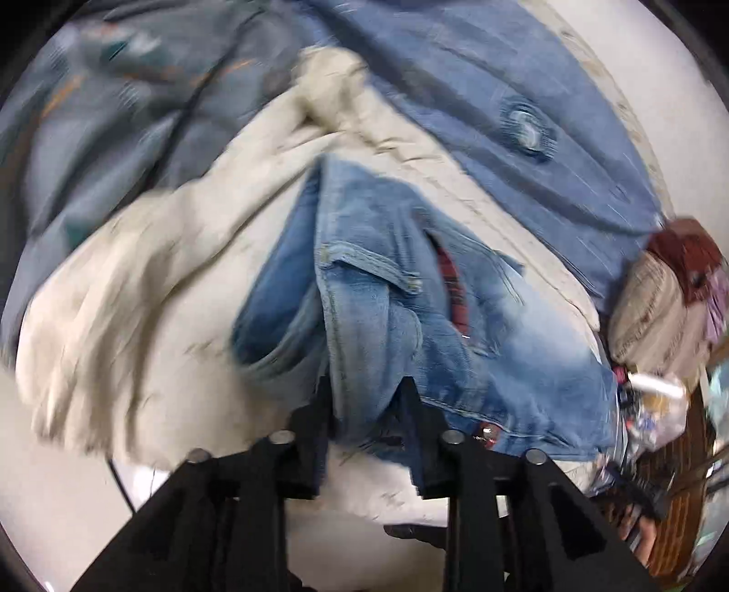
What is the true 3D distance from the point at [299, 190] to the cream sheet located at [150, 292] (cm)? approx. 17.3 centimeters
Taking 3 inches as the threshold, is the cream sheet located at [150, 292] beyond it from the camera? yes
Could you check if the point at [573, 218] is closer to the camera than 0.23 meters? no
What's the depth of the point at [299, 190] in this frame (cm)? approx. 24.5 centimeters
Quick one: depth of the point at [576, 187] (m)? approx. 0.431 meters
